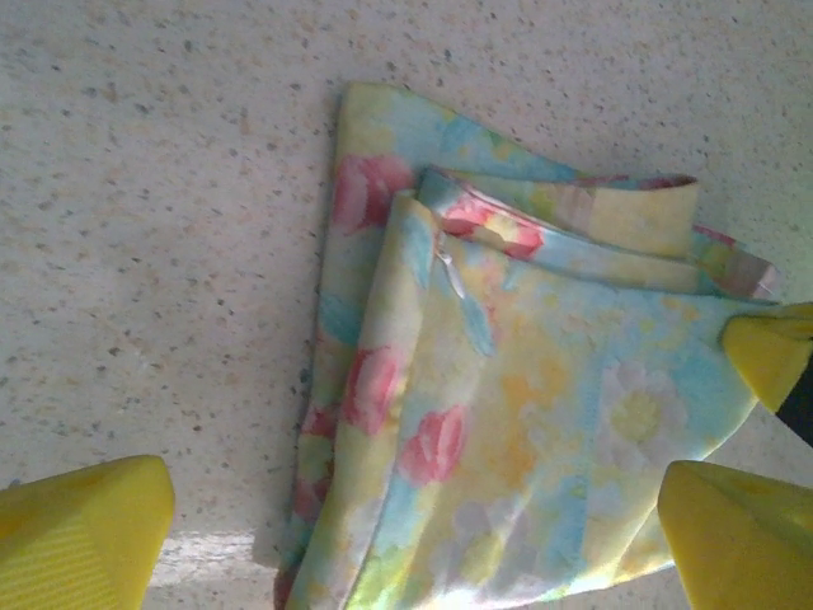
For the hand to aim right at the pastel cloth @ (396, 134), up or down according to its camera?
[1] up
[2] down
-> [1] up
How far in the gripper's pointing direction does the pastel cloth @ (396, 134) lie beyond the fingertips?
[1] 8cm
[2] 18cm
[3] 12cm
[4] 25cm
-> [3] 12cm
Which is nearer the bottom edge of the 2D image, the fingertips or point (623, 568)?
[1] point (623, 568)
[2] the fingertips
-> [1] point (623, 568)
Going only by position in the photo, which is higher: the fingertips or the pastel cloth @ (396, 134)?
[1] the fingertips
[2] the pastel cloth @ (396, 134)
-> [2] the pastel cloth @ (396, 134)
